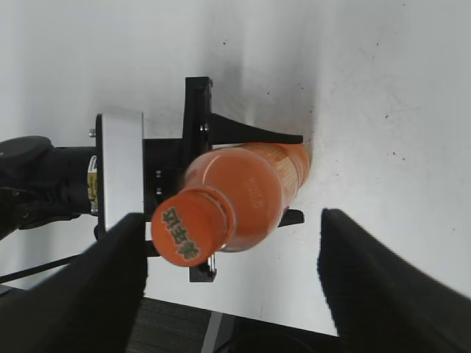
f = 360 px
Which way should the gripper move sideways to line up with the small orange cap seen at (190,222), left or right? Left.
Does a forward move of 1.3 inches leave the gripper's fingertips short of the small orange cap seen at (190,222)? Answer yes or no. No.
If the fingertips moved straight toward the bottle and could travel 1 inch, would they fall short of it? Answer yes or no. Yes.
